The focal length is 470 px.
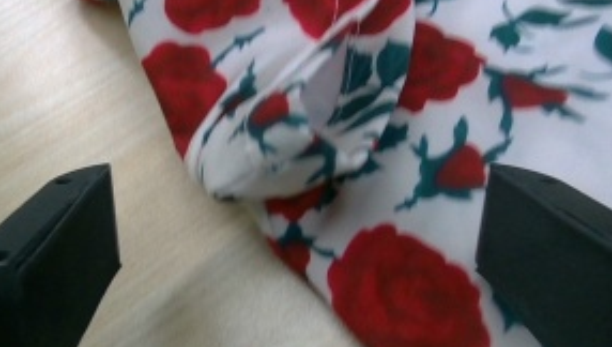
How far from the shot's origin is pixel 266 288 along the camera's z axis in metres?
0.112

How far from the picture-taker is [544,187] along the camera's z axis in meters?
0.083

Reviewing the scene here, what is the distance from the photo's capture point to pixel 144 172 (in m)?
0.134

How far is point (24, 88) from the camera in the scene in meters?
0.159

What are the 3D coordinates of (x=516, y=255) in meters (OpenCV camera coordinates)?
(0.036, 0.014, 0.084)

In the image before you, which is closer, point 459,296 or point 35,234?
point 35,234

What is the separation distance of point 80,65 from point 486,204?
145mm

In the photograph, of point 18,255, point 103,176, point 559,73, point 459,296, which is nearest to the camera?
point 18,255

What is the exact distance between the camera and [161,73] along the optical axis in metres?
0.113

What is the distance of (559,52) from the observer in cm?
13.9

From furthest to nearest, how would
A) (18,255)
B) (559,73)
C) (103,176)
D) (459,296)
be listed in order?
(559,73)
(459,296)
(103,176)
(18,255)

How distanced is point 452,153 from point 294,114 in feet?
0.182

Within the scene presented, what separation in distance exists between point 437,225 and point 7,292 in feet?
0.300

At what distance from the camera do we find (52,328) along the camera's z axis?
0.067 metres

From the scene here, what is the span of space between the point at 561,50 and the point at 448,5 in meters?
0.036

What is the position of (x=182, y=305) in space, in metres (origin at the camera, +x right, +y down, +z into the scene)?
(-0.030, 0.032, 0.111)

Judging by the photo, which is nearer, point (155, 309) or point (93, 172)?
point (93, 172)

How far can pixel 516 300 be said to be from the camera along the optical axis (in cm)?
8.5

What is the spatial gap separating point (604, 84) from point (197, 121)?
10.8cm

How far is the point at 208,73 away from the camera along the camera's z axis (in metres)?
0.110

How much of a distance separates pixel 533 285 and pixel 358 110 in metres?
0.053

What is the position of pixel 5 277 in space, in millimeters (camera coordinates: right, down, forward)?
(-39, 14, 57)

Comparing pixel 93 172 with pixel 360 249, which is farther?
pixel 360 249
